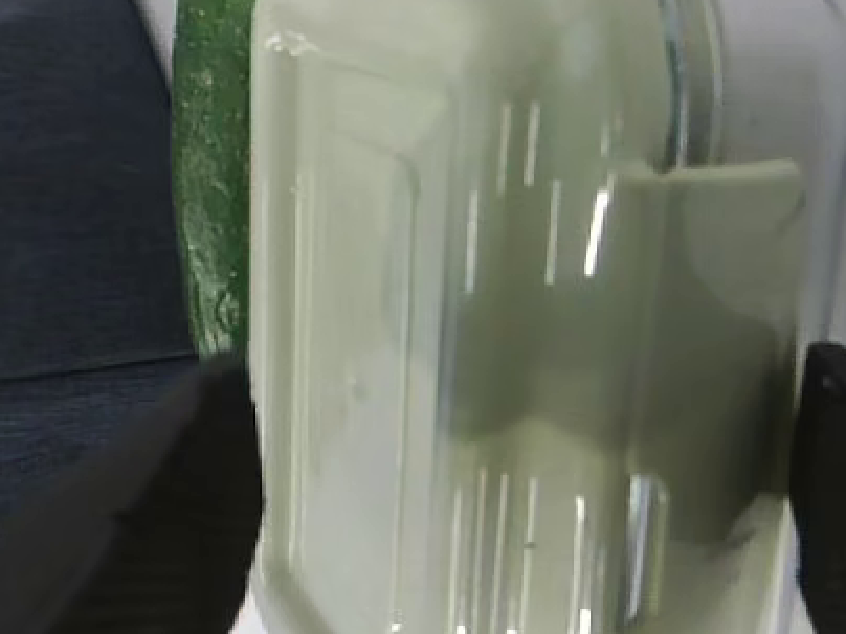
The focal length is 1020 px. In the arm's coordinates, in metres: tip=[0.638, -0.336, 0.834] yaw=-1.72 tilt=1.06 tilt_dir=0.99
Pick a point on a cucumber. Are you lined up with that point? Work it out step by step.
Cucumber: pixel (227, 53)
Spot straight below the gripper: (518, 419)
Gap right in the picture ~ -0.173 m
Gap up in the picture ~ 0.057 m
Picture right, in the arm's axes = (cos(yaw), sin(yaw)) = (cos(-1.72), sin(-1.72)) = (-0.149, -0.989)
Picture up, in the arm's axes = (-sin(yaw), cos(yaw)) = (0.989, -0.149)
Move = gap right * picture right + gap up * picture up = -0.173 * (-0.149, -0.989) + 0.057 * (0.989, -0.149) = (0.082, 0.163) m
Goal = tip + move = (0.638, -0.336) + (0.082, 0.163) = (0.720, -0.173) m
Distance to move = sqrt(0.082**2 + 0.163**2) = 0.182 m
Lined up (within 0.02 m)? 0.182 >= 0.02, so no
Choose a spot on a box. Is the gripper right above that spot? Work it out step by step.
Box: pixel (480, 157)
Spot straight below the gripper: (518, 419)
Gap right in the picture ~ 0.010 m (measured parallel to the ground, though from here the point appears left of the landing spot)
Gap up in the picture ~ 0.031 m
Picture right, in the arm's axes = (cos(yaw), sin(yaw)) = (cos(-1.72), sin(-1.72)) = (-0.149, -0.989)
Picture up, in the arm's axes = (-sin(yaw), cos(yaw)) = (0.989, -0.149)
Move = gap right * picture right + gap up * picture up = 0.010 * (-0.149, -0.989) + 0.031 * (0.989, -0.149) = (0.029, -0.015) m
Goal = tip + move = (0.638, -0.336) + (0.029, -0.015) = (0.667, -0.351) m
Distance to move = sqrt(0.029**2 + (-0.015)**2) = 0.033 m
Lined up (within 0.02 m)? 0.033 >= 0.02, so no
